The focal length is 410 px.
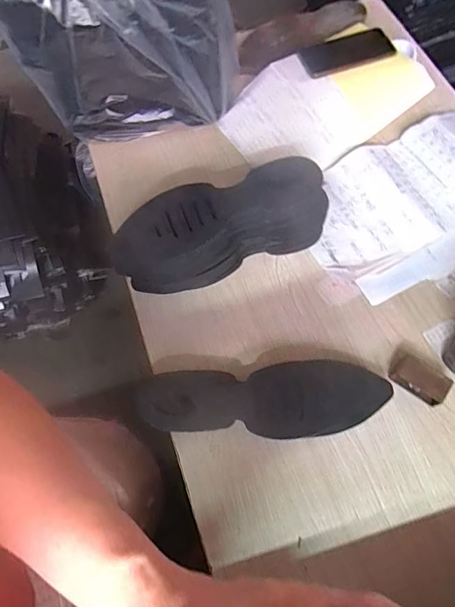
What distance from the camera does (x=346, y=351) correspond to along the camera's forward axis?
1.949 ft

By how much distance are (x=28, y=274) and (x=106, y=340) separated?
35.7cm

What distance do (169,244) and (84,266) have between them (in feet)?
2.77

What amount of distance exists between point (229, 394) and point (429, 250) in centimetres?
38.9

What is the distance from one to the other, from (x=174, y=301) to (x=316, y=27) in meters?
0.64

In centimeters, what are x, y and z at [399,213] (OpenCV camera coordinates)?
(27.6, -14.4, 66.3)

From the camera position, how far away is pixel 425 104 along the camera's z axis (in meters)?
0.76

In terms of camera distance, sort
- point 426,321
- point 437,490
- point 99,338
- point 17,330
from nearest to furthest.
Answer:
point 437,490, point 426,321, point 17,330, point 99,338

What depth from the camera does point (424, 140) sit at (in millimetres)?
714

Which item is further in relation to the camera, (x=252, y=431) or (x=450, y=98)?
(x=450, y=98)

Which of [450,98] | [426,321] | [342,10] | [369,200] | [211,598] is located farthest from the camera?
[342,10]

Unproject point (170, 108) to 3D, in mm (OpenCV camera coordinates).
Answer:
(-101, -341, 726)

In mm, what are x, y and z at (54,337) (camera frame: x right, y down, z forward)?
(-563, 110, 1349)

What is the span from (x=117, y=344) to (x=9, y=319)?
331 millimetres

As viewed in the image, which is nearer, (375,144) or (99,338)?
(375,144)

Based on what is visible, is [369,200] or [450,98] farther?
[450,98]

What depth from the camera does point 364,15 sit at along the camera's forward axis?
0.85m

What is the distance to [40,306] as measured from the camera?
3.913ft

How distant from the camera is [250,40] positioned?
837 mm

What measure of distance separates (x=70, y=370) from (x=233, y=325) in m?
0.88

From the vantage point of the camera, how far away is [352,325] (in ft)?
2.01

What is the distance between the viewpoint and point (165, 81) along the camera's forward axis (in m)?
0.69

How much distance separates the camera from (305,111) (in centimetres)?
72.0
